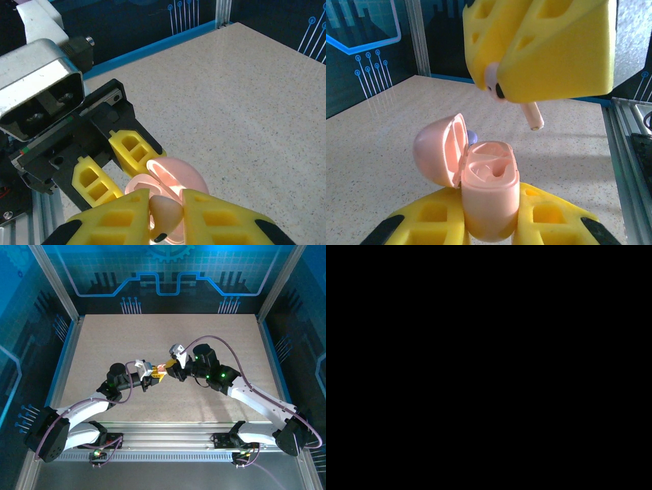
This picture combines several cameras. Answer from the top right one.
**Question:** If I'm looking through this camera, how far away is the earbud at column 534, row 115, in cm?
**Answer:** 8.0 centimeters.

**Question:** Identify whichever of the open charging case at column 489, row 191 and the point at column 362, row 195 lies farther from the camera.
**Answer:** The point at column 362, row 195.

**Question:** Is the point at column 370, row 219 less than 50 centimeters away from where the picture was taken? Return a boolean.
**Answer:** True

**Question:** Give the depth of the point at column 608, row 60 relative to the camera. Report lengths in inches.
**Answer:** 2.4 inches.

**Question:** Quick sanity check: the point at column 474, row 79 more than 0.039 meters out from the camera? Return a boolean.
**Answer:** True

